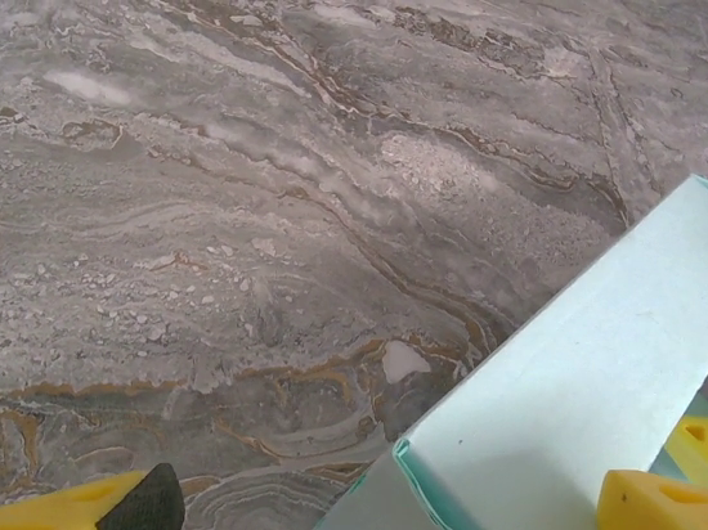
What's the lateral misalignment of the paper box at column 469, row 521 relative to the jaws in centimetres? Digits only. Use signs: + is right.
1.5
How far does the camera sit from the paper box at column 469, row 521 in centimetres? Digits only.
8.8
